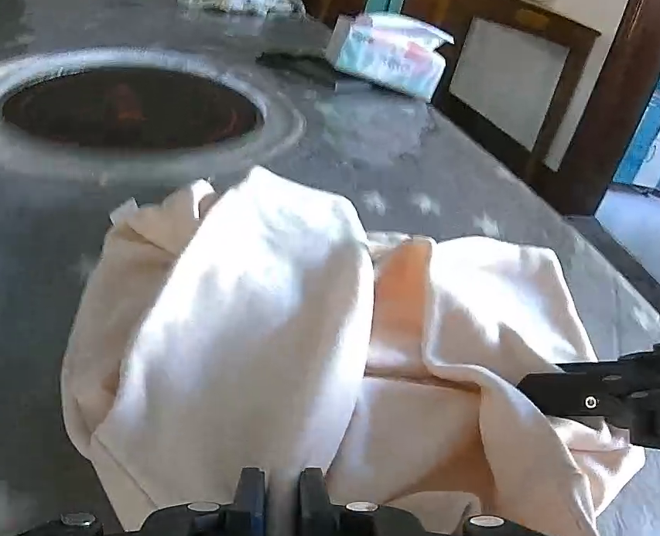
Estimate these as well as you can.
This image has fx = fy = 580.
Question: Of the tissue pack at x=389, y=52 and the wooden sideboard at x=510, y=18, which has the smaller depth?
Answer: The tissue pack.

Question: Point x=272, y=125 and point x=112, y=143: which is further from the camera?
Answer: Point x=272, y=125.

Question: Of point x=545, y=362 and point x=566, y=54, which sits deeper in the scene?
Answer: Point x=566, y=54.

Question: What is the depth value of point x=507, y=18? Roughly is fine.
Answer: ~1793 mm.

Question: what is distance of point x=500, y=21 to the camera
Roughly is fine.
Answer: ~1786 mm.

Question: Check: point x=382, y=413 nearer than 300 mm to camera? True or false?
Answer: True.

